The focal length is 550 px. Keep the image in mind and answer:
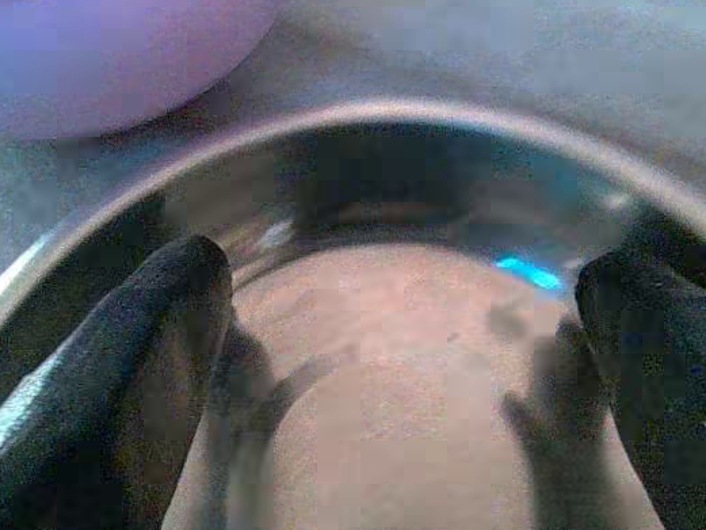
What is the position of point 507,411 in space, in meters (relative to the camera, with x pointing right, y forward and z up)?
(0.029, 0.104, -0.028)

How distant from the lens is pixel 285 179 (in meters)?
0.115

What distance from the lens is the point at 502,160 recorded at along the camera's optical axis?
110mm

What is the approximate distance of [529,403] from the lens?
0.105 m

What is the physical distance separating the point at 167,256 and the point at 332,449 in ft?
0.152

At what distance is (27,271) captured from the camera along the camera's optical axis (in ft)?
0.325

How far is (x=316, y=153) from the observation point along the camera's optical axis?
0.369 feet

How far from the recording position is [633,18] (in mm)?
161

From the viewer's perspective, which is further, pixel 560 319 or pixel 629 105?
pixel 629 105

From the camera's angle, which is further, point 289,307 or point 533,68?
point 533,68

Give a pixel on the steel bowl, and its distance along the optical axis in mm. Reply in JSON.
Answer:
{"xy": [388, 179], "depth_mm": 116}

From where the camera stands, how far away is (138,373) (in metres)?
0.064

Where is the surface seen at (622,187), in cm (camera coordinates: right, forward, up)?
(5.2, 10.4, 1.5)

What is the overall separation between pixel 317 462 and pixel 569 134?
0.323ft

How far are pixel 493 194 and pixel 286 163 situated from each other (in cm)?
4.4

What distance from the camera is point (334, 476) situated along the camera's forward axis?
100 mm

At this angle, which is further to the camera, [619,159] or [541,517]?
[619,159]

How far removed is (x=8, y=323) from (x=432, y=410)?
3.03 inches
